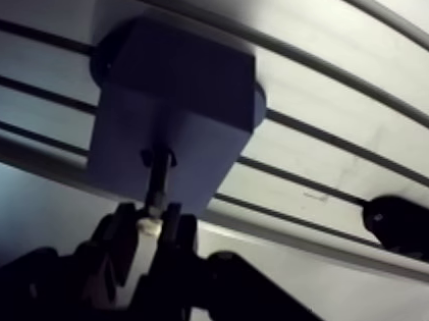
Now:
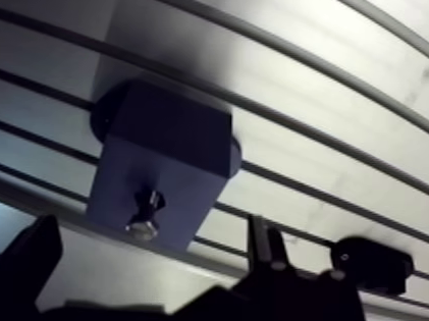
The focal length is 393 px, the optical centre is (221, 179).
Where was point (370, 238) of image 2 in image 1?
[406, 198]
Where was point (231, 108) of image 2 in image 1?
[255, 49]
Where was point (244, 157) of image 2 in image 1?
[268, 105]
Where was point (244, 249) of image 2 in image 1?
[267, 206]
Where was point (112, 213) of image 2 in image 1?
[116, 174]
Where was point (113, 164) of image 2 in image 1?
[114, 118]
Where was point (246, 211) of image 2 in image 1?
[271, 165]
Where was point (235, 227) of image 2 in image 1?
[259, 183]
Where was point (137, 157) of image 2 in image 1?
[141, 109]
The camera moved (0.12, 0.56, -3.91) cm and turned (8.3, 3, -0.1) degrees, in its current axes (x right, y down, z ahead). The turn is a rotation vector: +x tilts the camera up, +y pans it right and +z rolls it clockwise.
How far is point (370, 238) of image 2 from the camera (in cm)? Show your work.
Match in image 1: (406, 198)
Lens distortion: too large to triangulate
Estimated depth ≈ 35.8 cm
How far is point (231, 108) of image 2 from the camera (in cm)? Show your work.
Match in image 1: (255, 49)
Lens distortion: too large to triangulate
Estimated depth ≈ 27.4 cm
